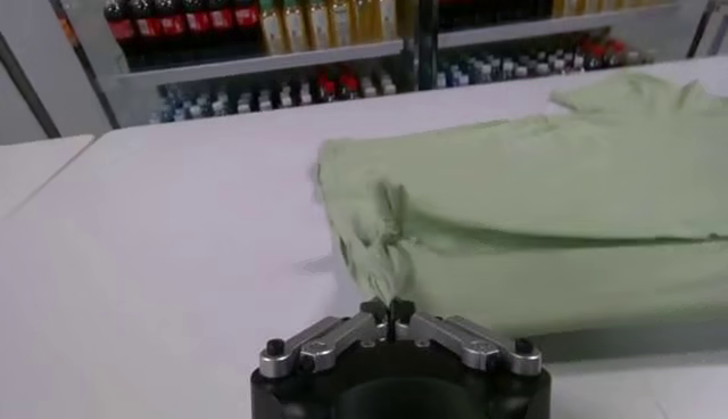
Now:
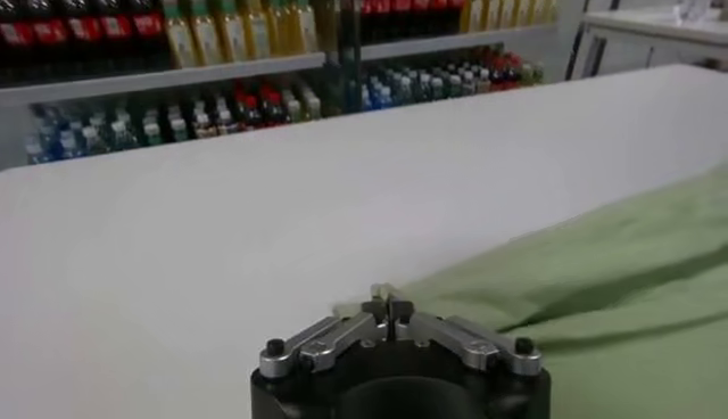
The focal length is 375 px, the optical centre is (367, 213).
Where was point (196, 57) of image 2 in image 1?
[284, 45]
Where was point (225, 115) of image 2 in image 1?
[307, 99]
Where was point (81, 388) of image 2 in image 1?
[124, 281]
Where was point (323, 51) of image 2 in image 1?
[402, 38]
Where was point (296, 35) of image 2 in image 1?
[376, 24]
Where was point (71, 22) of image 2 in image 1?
[187, 16]
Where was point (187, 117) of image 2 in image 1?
[273, 100]
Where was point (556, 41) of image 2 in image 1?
[675, 23]
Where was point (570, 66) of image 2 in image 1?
[691, 52]
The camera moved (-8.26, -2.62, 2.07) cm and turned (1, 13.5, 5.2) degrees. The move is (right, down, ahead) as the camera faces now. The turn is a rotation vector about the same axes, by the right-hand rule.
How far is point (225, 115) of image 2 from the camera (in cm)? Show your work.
Match in image 1: (307, 99)
Lens distortion: small
Without the rotation = (307, 99) rotated by (-1, -13.5, -5.2) degrees = (201, 109)
Parallax in x = 201 - 225 = -24 px
Pixels from centre = 201 - 367 = -166 px
Depth = (focal length · move right - pixels from centre · move ahead) / parallax = (375 · (-8.26) - (-166) · 2.07) / (-24) = (-3097.5 - (-343.62)) / (-24) = -2753.88 / (-24) = 114.7 cm
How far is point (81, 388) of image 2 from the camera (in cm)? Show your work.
Match in image 1: (124, 281)
Lens distortion: small
Without the rotation = (124, 281) rotated by (-1, -13.5, -5.2) degrees = (-19, 334)
Parallax in x = -19 - 81 = -100 px
Pixels from centre = -19 - 367 = -386 px
Depth = (focal length · move right - pixels from centre · move ahead) / parallax = (375 · (-8.26) - (-386) · 2.07) / (-100) = (-3097.5 - (-799.02)) / (-100) = -2298.48 / (-100) = 23.0 cm
